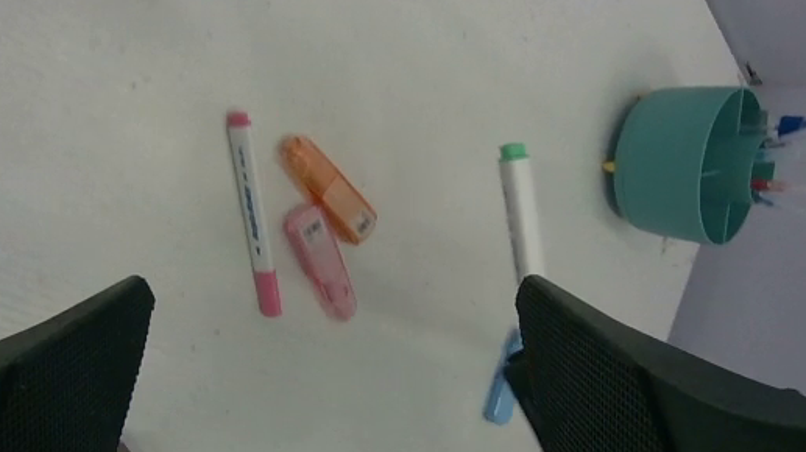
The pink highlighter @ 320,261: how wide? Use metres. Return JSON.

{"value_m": 0.026}

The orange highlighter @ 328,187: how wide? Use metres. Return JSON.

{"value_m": 0.026}

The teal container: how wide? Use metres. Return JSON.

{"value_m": 0.152}

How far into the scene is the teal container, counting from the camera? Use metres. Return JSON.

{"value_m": 0.522}

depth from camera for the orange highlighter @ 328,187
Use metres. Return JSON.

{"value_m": 0.370}

